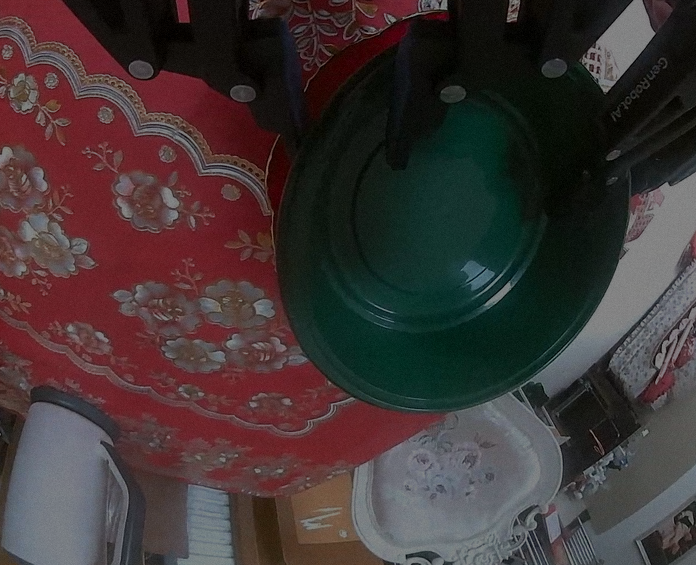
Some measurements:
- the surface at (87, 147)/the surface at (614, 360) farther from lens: The surface at (614, 360).
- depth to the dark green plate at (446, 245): 7 inches.
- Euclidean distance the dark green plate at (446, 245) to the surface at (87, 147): 9 inches.
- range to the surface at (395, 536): 24 inches.
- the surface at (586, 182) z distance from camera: 5 inches.
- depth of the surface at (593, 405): 93 inches.
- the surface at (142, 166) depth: 7 inches.
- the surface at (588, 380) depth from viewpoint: 99 inches.
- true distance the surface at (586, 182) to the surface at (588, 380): 130 inches.
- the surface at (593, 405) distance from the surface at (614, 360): 17 inches.
